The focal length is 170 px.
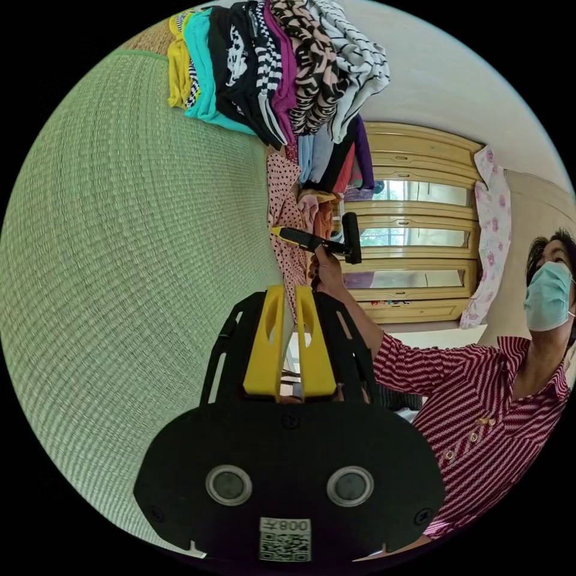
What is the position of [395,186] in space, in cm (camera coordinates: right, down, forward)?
(77.4, -80.9, 97.0)

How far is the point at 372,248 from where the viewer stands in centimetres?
127.2

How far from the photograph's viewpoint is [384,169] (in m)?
0.903

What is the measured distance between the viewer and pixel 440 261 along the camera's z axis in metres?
1.199

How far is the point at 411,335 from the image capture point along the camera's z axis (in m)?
1.594

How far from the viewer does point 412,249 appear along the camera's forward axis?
3.957 feet

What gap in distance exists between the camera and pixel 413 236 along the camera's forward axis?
3.781 feet

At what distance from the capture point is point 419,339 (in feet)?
5.113

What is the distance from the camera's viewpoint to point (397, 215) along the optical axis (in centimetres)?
108.9

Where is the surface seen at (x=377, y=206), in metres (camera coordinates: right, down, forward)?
(0.648, -0.665, 1.078)

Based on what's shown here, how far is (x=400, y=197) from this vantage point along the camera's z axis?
1.008 metres

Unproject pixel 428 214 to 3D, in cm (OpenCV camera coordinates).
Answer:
(112.9, -65.7, 102.3)
